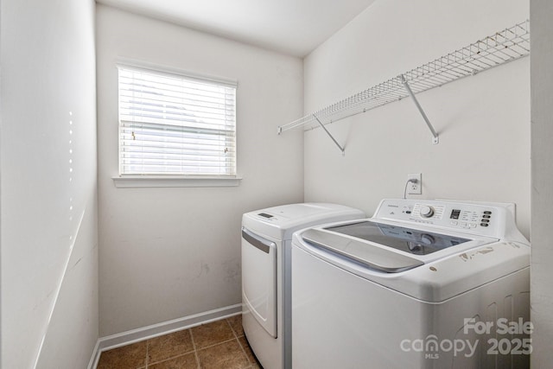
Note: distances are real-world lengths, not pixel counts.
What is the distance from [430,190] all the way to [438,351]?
38.2 inches

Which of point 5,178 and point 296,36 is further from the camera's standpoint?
point 296,36

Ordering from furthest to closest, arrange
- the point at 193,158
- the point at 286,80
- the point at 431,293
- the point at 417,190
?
1. the point at 286,80
2. the point at 193,158
3. the point at 417,190
4. the point at 431,293

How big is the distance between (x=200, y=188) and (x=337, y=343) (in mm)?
1570

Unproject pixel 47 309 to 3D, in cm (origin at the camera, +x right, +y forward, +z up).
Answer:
(-87, 90, -48)

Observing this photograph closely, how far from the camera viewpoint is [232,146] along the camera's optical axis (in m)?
2.21

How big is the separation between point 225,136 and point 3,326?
1.77m

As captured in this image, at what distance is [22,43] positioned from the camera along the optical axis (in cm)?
75

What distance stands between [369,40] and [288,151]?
3.79ft

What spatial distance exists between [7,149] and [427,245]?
1380 millimetres

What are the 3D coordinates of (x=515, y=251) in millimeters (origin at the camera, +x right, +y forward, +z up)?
(823, 816, -229)

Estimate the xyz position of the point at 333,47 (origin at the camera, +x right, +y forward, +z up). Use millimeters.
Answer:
(509, 2098, 1209)

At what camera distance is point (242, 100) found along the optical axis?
7.28 ft

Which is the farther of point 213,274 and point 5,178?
point 213,274

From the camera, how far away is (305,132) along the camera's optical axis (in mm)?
2504

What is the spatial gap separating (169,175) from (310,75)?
1683 millimetres

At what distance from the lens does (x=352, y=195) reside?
191 centimetres

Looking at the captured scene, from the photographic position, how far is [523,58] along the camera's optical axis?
3.29 ft

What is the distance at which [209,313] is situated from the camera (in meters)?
2.08

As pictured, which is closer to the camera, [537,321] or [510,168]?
[537,321]

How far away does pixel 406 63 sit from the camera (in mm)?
1479

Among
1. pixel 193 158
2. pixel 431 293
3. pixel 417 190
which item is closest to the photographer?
pixel 431 293

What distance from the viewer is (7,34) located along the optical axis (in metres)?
0.67
